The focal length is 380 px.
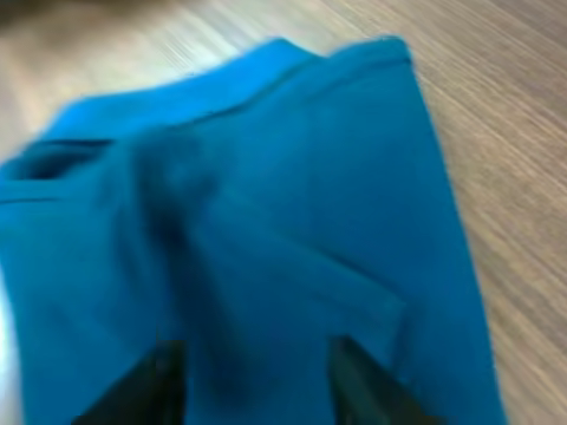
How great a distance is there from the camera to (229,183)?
8.13 inches

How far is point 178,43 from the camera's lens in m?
0.254

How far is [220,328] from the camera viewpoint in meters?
0.174

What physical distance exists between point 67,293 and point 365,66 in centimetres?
19.6

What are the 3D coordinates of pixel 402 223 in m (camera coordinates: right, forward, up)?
(0.058, 0.191, -0.006)

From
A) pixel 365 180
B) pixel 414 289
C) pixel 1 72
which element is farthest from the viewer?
pixel 1 72

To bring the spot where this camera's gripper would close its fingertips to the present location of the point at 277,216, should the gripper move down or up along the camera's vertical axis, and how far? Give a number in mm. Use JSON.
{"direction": "up", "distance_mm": 32}

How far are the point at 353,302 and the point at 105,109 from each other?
0.179 metres

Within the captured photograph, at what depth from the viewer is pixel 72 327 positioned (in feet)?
0.592

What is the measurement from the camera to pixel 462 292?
17.7cm

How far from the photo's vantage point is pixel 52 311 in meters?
0.183

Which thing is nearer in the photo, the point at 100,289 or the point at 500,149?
the point at 100,289

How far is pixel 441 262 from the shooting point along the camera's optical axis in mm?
183

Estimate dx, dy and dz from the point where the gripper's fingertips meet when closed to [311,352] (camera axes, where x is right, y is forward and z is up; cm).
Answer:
(1.7, 7.4, -2.7)

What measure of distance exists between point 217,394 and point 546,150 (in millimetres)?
205

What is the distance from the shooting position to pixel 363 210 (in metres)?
0.195

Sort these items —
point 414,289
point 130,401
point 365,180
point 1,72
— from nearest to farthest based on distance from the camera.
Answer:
point 130,401 < point 414,289 < point 365,180 < point 1,72

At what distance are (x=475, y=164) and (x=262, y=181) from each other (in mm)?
113

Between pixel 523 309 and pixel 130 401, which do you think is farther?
pixel 523 309

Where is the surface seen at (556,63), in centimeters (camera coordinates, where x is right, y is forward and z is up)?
(15.7, 22.5, 8.6)

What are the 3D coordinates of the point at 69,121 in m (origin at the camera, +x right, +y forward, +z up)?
(-0.126, 0.218, 0.054)

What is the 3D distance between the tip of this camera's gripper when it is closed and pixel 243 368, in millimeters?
82

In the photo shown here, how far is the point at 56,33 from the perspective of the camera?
0.268 metres

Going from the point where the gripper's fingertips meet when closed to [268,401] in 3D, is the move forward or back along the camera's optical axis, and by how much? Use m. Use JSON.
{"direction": "forward", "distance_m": 0.069}

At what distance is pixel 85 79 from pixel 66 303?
15.3 cm

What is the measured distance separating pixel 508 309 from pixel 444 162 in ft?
0.250

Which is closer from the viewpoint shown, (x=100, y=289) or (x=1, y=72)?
(x=100, y=289)
